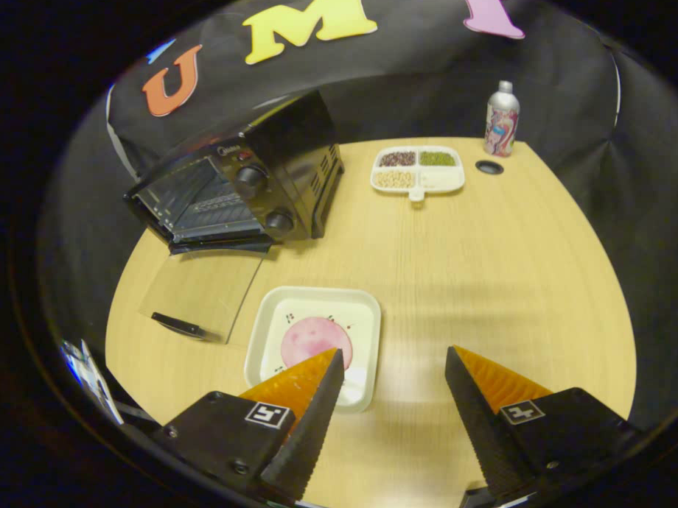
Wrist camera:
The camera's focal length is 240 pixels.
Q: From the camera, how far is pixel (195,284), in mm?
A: 384 mm.
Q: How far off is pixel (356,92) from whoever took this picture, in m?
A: 0.451 m.
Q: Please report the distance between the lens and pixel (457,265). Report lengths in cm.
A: 25.3 cm.
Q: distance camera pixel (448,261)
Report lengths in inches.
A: 10.2 in.
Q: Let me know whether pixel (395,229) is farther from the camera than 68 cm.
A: No.
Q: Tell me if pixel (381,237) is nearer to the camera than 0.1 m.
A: No.
